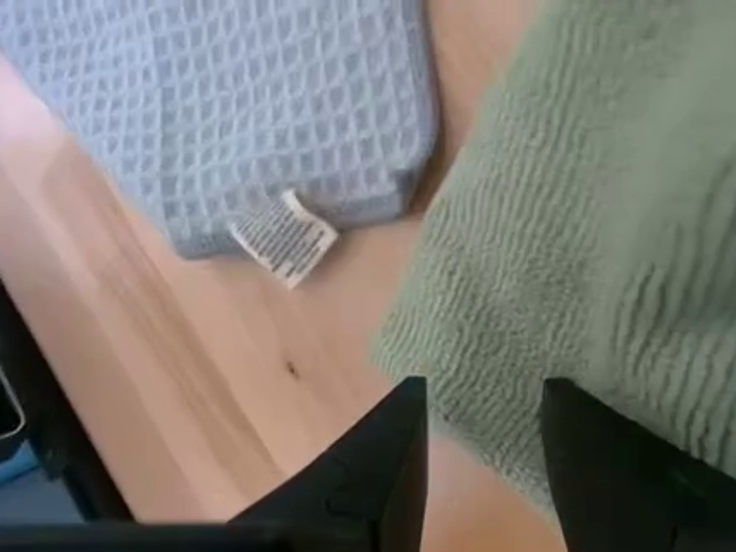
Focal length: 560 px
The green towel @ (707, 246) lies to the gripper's right.
